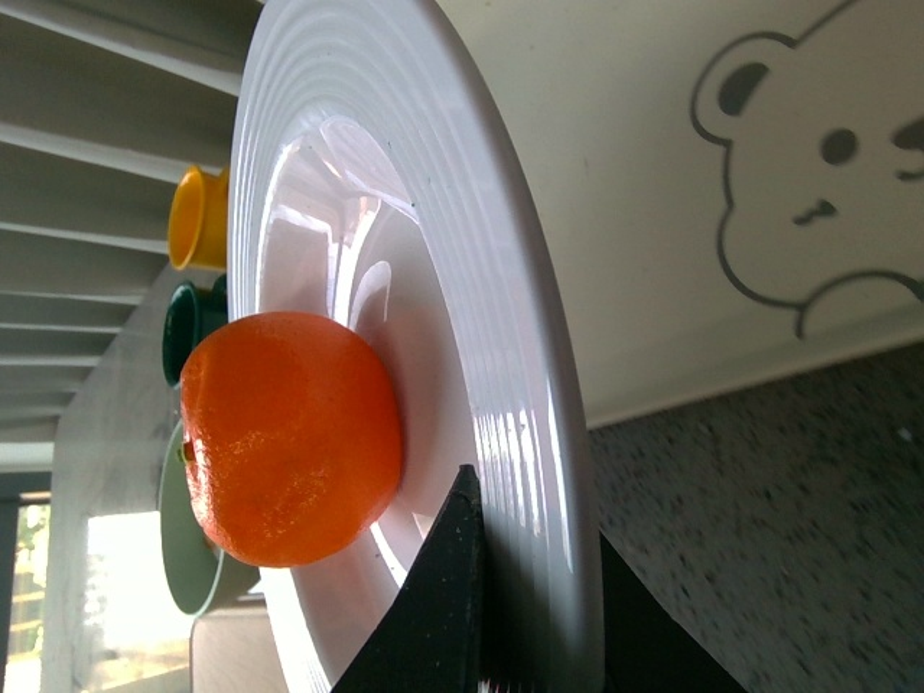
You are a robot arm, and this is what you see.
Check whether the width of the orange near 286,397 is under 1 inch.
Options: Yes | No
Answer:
No
